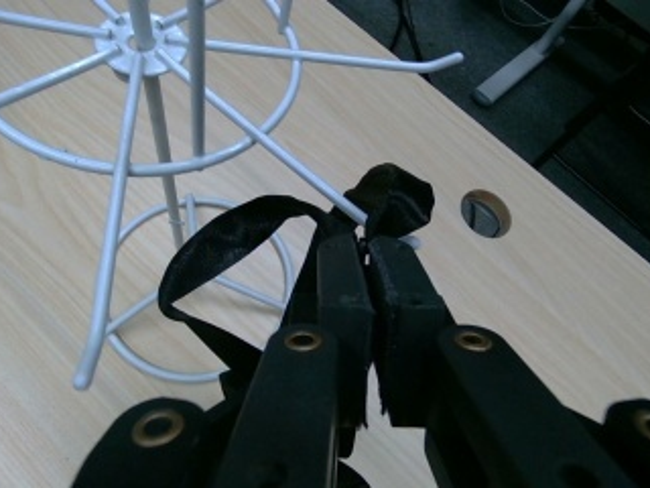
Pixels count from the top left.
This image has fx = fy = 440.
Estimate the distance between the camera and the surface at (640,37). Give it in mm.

Its depth is about 1610 millimetres.

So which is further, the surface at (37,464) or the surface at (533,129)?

I think the surface at (533,129).

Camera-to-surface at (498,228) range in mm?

I'd say 408 millimetres.

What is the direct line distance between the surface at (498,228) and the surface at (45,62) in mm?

I'd say 422 millimetres.

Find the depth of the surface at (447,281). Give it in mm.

Its depth is about 360 millimetres.

